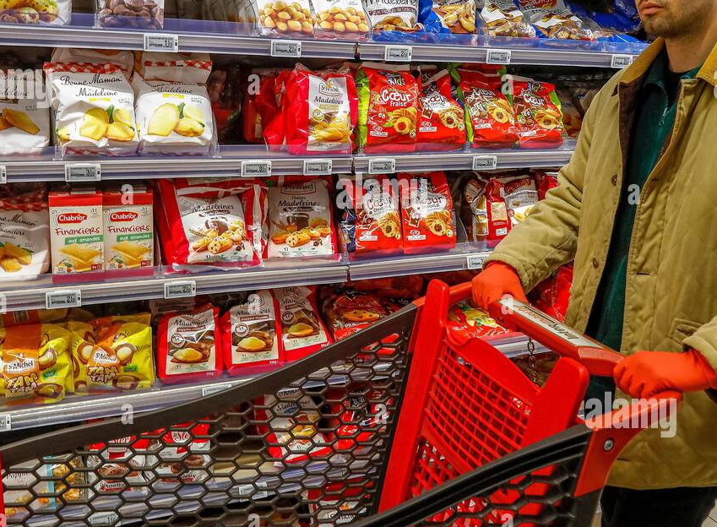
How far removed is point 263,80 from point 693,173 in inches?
66.8

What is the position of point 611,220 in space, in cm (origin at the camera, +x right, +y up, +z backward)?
(57, 10, -159)

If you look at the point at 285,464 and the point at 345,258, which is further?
the point at 345,258

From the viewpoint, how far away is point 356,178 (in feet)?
8.85

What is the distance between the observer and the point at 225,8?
99.6 inches

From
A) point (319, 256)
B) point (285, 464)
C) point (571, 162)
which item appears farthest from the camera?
point (319, 256)

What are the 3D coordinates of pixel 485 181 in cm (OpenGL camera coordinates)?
(54, 35, -301)

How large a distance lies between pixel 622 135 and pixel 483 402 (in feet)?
2.32

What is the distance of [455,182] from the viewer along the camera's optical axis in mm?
3091

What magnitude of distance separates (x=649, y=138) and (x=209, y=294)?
1637 millimetres

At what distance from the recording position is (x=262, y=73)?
2695 mm

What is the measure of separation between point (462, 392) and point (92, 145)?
1.45 meters

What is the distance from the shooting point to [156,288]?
2.34 metres

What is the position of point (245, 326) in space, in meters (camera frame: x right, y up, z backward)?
(-0.40, -0.22, -2.56)

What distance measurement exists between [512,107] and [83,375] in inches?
74.6

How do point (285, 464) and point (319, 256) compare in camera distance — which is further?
point (319, 256)

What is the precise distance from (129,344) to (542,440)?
5.65ft

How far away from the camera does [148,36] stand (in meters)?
2.18

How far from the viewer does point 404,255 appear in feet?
8.92

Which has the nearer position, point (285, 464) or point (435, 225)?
point (285, 464)

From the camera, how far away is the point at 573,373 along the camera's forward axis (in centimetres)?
113

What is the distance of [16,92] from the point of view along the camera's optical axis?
2.26 m

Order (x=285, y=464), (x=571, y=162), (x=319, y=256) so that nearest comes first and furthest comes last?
(x=285, y=464) < (x=571, y=162) < (x=319, y=256)
